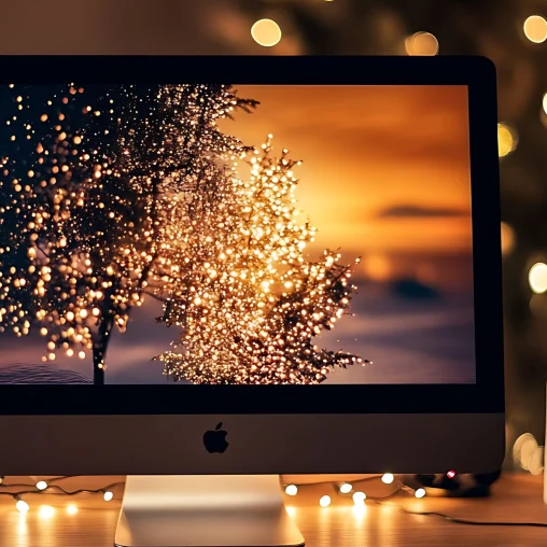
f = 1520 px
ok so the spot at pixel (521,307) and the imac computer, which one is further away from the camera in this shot the spot at pixel (521,307)
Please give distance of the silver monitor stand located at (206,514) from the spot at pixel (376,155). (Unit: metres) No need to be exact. 0.5m
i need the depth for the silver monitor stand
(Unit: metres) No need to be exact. 1.7m
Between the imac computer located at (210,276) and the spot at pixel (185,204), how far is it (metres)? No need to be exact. 0.1m
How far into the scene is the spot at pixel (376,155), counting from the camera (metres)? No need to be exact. 1.7m
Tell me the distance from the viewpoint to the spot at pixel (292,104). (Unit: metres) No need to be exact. 1.7m
